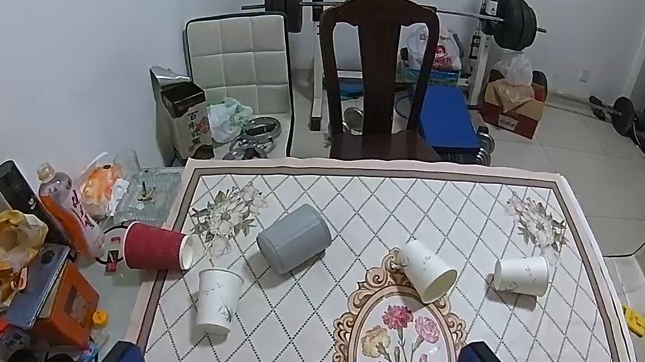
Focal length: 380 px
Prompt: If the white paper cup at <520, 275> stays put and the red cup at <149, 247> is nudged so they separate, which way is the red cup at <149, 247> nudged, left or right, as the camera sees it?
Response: Left

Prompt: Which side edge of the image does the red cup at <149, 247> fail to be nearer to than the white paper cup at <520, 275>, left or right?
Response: Right

